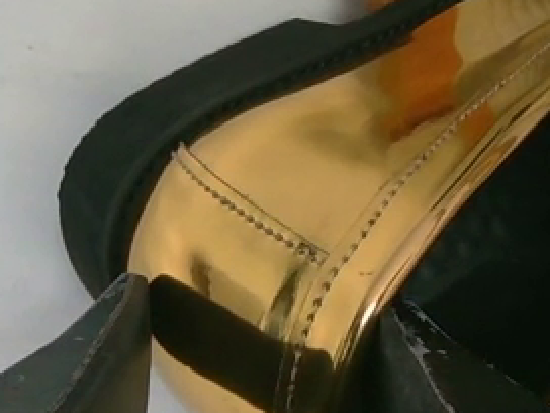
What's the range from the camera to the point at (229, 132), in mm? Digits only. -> 166
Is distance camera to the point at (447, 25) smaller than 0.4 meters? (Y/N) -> Y
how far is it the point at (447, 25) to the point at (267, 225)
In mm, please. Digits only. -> 75
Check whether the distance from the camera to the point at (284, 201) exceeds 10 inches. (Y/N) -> N
